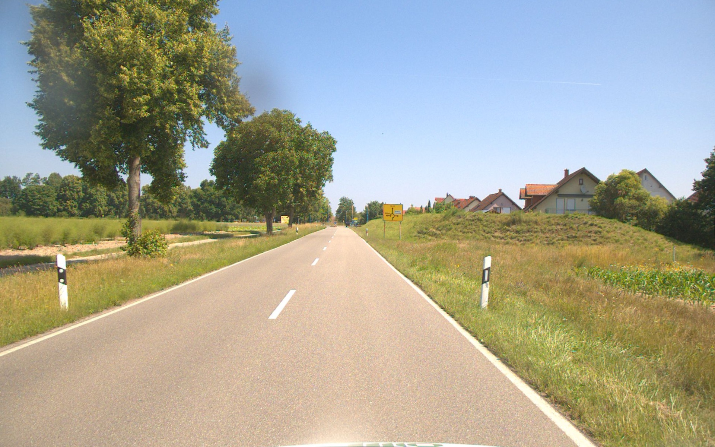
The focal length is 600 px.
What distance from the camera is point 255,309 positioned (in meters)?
10.5

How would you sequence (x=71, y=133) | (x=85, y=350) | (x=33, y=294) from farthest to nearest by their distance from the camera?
(x=71, y=133), (x=33, y=294), (x=85, y=350)

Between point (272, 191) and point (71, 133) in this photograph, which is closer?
point (71, 133)

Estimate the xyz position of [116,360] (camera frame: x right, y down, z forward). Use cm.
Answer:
(-273, 149, 666)

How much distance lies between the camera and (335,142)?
60.5 meters

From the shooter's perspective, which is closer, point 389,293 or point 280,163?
point 389,293

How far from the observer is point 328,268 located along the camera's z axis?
64.4 feet

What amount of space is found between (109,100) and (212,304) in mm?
9555

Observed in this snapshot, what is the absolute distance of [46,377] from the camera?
594 centimetres

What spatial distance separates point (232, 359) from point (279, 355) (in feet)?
1.75

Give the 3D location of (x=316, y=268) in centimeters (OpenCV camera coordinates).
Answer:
(-152, 150, 1948)

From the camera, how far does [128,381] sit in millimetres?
5724

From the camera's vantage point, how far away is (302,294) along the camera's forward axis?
12.5 m

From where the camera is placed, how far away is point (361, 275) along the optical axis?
57.2 ft

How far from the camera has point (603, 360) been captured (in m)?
6.40

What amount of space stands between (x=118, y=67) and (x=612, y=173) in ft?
164

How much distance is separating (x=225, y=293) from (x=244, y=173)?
45.7 m

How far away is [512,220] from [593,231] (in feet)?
22.9

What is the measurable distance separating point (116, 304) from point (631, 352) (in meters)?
8.67

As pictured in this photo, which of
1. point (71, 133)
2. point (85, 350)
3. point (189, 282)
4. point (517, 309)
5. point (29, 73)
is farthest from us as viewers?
point (71, 133)

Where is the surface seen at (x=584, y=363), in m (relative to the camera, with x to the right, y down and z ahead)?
(2.39, 1.48, 6.51)

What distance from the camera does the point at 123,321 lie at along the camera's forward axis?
30.8ft

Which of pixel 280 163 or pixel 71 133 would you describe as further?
pixel 280 163
